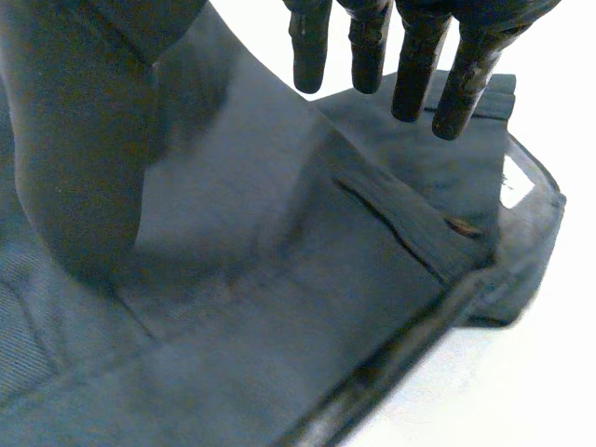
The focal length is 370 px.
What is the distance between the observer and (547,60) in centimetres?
41.5

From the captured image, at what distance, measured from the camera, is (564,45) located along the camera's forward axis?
44.1cm

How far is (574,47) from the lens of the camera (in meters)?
0.434

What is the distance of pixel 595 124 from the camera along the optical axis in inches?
12.60
